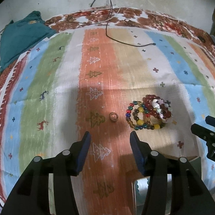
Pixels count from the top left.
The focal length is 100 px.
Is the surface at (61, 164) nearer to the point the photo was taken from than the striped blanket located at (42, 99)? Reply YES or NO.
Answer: YES
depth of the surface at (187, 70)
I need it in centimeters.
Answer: approx. 28.5 centimeters
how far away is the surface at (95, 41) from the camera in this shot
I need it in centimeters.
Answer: approx. 34.5 centimeters
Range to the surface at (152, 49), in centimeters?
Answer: approx. 33.1 centimeters
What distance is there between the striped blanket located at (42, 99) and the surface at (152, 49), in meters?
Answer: approx. 0.425 meters
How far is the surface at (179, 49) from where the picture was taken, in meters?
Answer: approx. 0.361 meters
